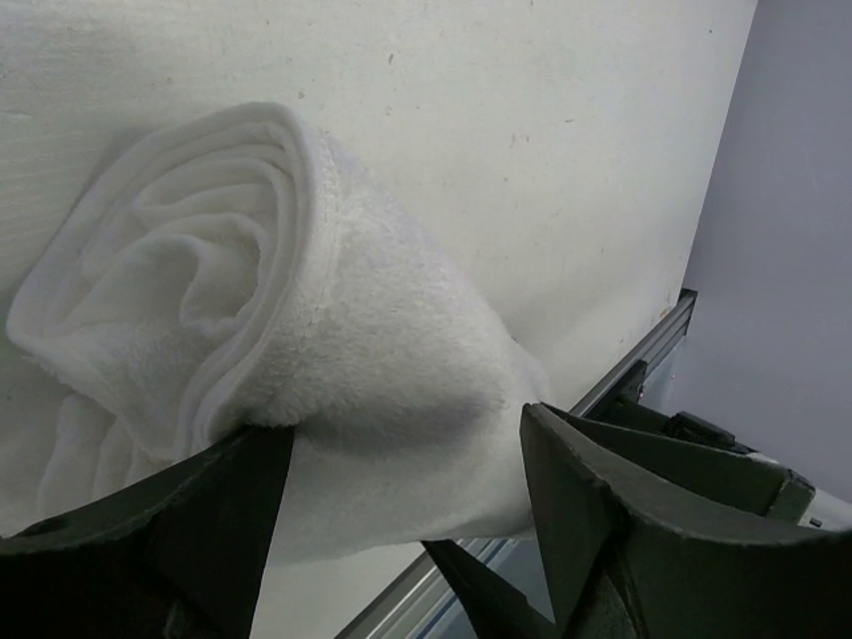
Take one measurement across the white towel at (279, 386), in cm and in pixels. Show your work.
Actual size: about 13.0 cm
Opposite edges: (245, 106), (301, 559)
Size in the image = sqrt((301 - 245)^2 + (559 - 106)^2) = 456 px
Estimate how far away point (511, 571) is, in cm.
51.1
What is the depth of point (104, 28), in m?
0.126
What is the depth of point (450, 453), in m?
0.149
